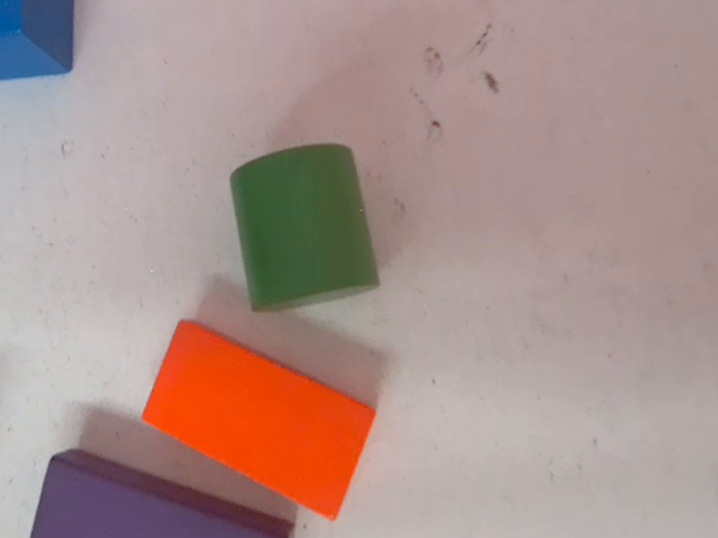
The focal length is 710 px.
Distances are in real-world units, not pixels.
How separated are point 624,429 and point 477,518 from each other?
38mm

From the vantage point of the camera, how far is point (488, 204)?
18.2 cm

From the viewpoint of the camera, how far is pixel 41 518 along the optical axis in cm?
16.6

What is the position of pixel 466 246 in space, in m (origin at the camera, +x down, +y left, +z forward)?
(-0.006, -0.024, 0.181)

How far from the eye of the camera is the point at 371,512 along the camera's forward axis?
0.583ft

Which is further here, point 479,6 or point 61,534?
point 479,6

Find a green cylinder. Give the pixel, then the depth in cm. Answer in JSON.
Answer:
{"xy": [301, 224], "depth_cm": 15.6}

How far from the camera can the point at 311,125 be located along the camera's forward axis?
0.610 feet

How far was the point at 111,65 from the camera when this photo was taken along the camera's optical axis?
0.19m

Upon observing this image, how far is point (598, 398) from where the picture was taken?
0.582 ft

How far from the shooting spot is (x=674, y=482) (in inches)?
6.91

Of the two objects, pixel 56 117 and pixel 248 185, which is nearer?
pixel 248 185

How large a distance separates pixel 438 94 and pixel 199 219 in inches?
2.72

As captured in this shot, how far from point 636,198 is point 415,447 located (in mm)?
75

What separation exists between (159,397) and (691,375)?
121 mm

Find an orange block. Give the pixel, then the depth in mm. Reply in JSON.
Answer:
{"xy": [262, 418], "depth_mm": 168}

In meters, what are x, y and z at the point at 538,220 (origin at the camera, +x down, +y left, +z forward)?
(-0.012, -0.041, 0.181)

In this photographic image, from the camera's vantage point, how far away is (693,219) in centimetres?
18.0
